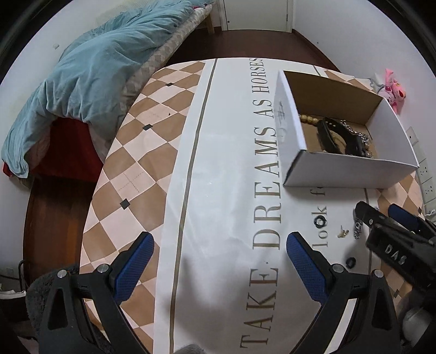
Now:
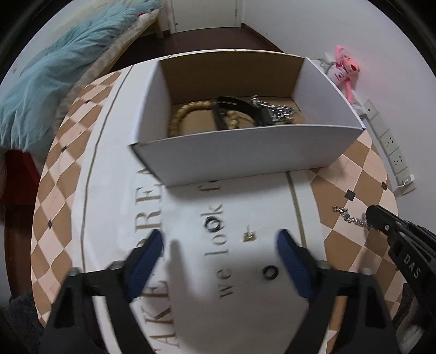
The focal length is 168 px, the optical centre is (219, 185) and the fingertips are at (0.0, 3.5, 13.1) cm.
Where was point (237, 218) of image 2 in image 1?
[334, 219]
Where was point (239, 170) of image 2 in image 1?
[342, 182]
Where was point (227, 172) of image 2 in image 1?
[334, 182]
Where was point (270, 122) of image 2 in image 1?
[363, 150]
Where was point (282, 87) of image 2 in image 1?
[361, 116]
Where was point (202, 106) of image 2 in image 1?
[310, 121]
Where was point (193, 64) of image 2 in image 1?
[302, 81]
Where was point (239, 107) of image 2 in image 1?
[336, 129]
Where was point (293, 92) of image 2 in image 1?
[368, 122]
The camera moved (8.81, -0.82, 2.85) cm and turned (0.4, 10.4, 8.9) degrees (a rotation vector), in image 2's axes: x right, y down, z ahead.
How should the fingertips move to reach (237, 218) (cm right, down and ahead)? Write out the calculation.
Match in image 1: (334, 219)
Lens distortion: too large to triangulate
Estimated depth ≈ 14.2 cm
Right of the camera = (x - centre x) · depth / focal length = (237 - 219) · 14.2 / 168 = 1.5 cm
Down from the camera = (y - centre y) · depth / focal length = (218 - 185) · 14.2 / 168 = 2.8 cm
Offset = (right, down, depth) - fingertips = (1.5, 2.8, 14.2) - (0.0, 3.5, 13.1) = (1.5, -0.7, 1.1) cm
Would closing now pinch that exact spot? maybe
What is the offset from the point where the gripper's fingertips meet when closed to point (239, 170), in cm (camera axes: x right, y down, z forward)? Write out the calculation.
Match in image 1: (342, 182)
Lens distortion: too large to triangulate
Estimated depth ≈ 14.0 cm
Right of the camera = (x - centre x) · depth / focal length = (239 - 219) · 14.0 / 168 = 1.7 cm
Down from the camera = (y - centre y) · depth / focal length = (170 - 185) · 14.0 / 168 = -1.2 cm
Offset = (right, down, depth) - fingertips = (1.7, -1.2, 14.0) - (0.0, 3.5, 13.1) = (1.7, -4.7, 0.9) cm
Would closing now pinch that exact spot? no
